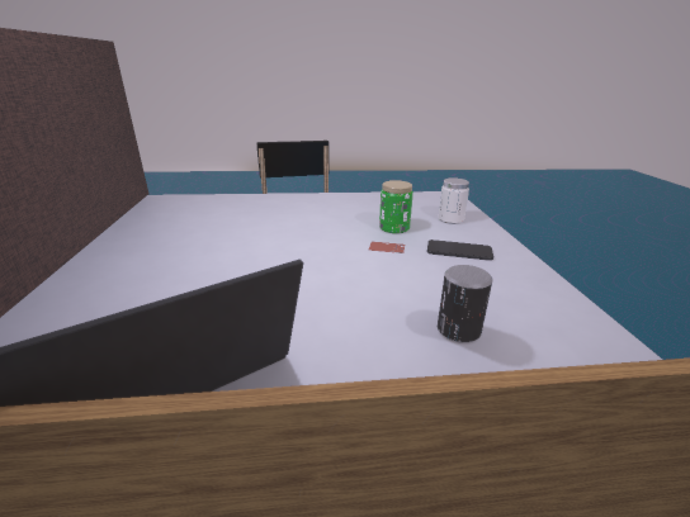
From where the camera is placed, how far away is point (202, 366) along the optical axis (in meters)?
0.48

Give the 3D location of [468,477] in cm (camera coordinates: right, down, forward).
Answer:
(12.5, 22.1, 38.0)

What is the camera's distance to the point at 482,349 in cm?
61.0

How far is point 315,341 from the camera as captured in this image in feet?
2.06

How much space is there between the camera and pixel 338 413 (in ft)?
1.06

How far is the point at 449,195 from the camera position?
1081mm

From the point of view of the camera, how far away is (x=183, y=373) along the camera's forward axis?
468mm

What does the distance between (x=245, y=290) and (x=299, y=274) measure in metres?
0.07

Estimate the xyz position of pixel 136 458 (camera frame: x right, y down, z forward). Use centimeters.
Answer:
(-17.3, 16.6, 32.4)

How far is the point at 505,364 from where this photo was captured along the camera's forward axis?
22.75 inches

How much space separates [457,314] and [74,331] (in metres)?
0.48

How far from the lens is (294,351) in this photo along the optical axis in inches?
23.81

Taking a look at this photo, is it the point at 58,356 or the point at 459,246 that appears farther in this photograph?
the point at 459,246

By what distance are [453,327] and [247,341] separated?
31.8cm

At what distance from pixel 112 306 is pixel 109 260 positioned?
0.21 meters

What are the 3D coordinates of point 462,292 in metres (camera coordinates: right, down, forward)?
(0.179, 0.051, 0.582)

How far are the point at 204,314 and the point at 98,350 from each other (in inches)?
3.92

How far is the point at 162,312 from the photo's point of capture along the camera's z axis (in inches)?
15.25

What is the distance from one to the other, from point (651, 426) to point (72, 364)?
56.1cm
